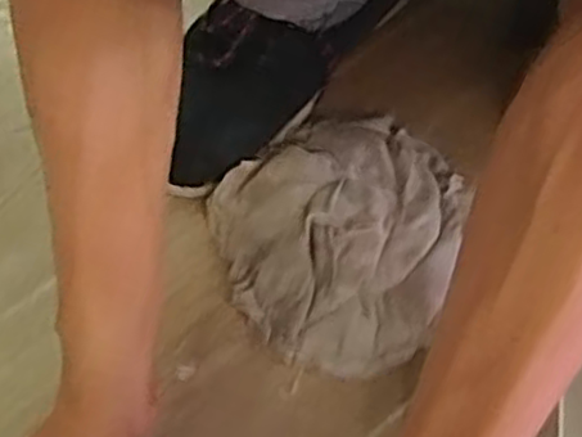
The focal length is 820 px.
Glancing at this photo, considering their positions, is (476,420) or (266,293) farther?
(266,293)

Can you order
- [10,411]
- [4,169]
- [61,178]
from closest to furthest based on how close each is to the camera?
[61,178]
[10,411]
[4,169]

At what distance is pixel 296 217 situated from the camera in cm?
51.8

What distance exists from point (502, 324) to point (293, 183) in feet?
0.814

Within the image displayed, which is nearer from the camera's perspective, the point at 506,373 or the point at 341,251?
the point at 506,373

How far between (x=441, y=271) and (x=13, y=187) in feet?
0.945

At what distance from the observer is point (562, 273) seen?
29.1 centimetres

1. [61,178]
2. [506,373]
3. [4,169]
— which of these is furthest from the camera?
[4,169]

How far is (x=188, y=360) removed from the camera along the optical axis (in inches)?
19.93

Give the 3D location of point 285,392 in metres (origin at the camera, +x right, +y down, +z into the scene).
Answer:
(-0.003, 0.107, 0.503)

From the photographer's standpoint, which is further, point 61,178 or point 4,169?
point 4,169

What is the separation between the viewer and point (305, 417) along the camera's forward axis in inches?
19.66

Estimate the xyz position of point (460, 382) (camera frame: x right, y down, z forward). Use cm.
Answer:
(6.2, 6.0, 30.2)

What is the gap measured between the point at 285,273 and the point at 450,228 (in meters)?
0.111

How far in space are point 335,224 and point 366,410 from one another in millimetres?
115

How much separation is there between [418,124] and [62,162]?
27.2 centimetres

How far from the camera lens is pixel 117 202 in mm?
386

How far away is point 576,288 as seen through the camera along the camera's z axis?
0.949ft

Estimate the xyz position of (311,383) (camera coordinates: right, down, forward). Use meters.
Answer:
(0.013, 0.102, 0.504)

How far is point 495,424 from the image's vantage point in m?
0.291

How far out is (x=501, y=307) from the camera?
300 mm

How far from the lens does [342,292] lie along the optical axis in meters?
0.505

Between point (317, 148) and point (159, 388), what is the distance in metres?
0.184
